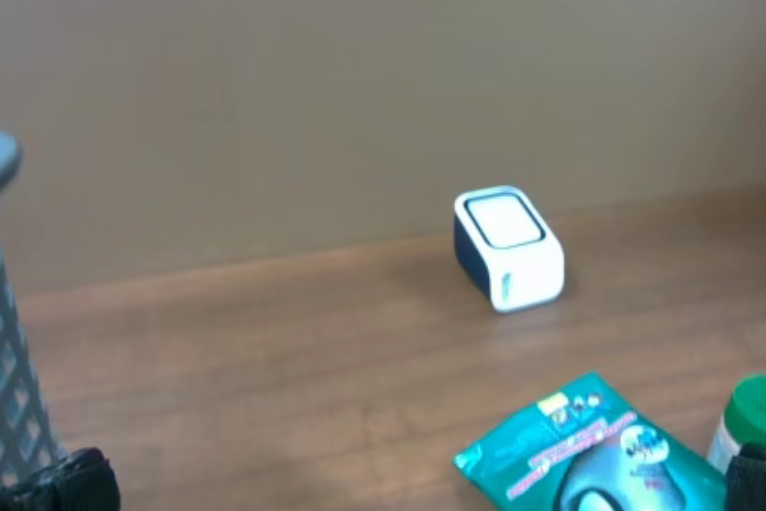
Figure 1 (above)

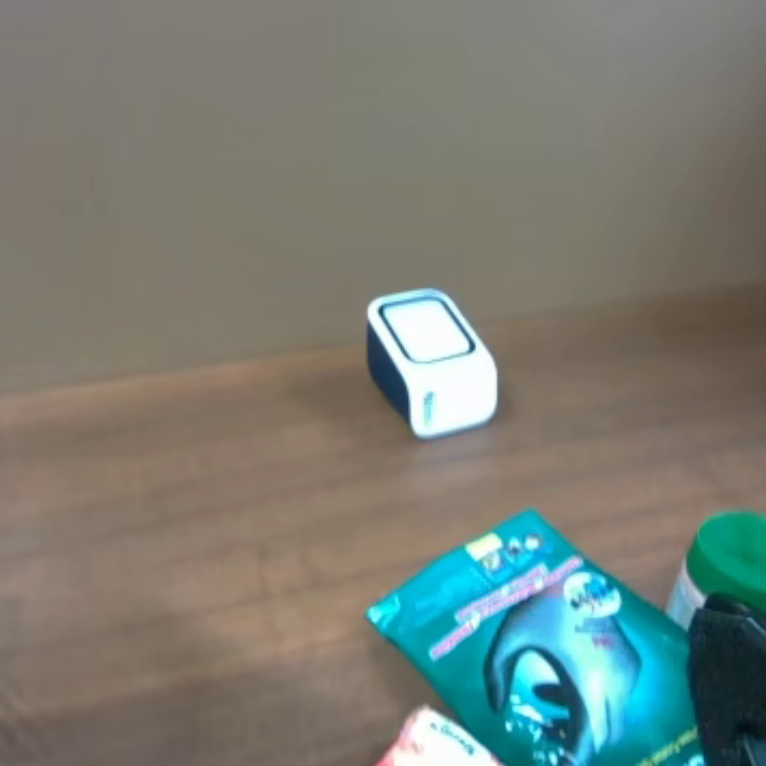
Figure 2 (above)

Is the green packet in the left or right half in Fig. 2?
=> right
